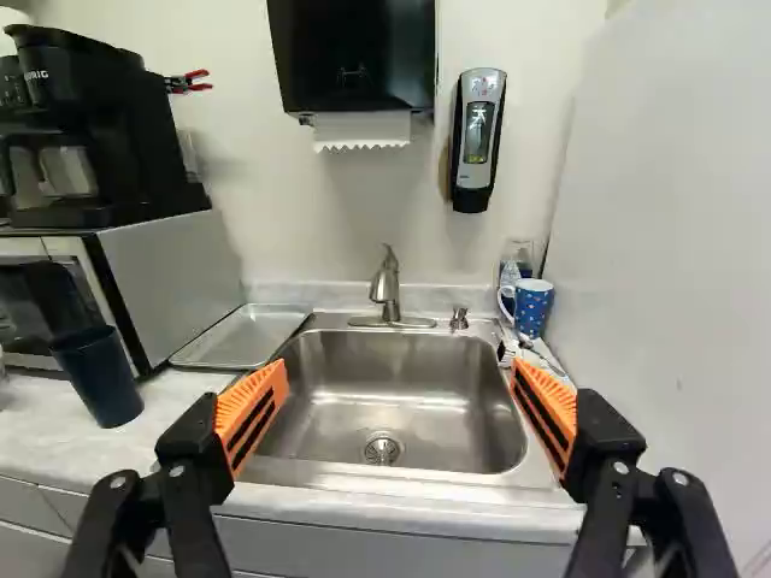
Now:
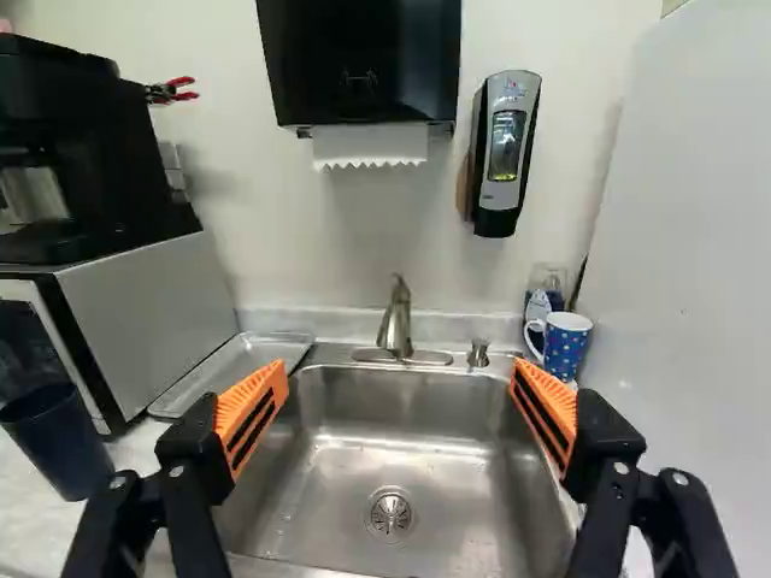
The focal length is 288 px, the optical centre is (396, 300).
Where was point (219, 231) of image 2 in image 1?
[227, 210]
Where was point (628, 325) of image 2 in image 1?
[578, 282]
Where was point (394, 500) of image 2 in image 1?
[385, 442]
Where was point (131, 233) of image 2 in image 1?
[154, 205]
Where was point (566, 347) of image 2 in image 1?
[531, 306]
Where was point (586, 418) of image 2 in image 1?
on the gripper
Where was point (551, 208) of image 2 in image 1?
[520, 189]
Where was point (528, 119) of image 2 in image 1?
[496, 109]
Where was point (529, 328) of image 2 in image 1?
[502, 293]
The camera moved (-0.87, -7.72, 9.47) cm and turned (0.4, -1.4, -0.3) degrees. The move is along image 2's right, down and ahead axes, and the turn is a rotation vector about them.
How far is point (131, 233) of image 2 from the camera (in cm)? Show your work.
Same point in image 1: (154, 205)
Lens distortion: small
Corrected for the turn = (154, 205) rotated by (-0.4, 1.4, 0.3) degrees = (167, 208)
Parallax in x = 167 - 131 = 36 px
Pixels from centre = 167 - 396 = -229 px
Depth = (focal length * move right - pixels from centre * move ahead) / parallax = (288 * (-0.87) - (-229) * 9.47) / 36 = (-250.56 - (-2168.63)) / 36 = 1918.07 / 36 = 53.3 cm
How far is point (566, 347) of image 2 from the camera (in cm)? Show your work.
Same point in image 1: (531, 306)
Lens distortion: small
Corrected for the turn = (531, 306) rotated by (-0.4, 1.4, 0.3) degrees = (540, 309)
Parallax in y = 309 - 347 = -38 px
Pixels from centre = 309 - 300 = 9 px
Depth = (focal length * move down - pixels from centre * move ahead) / parallax = (288 * (-7.72) - 9 * 9.47) / (-38) = (-2223.36 - 85.23) / (-38) = -2308.59 / (-38) = 60.8 cm
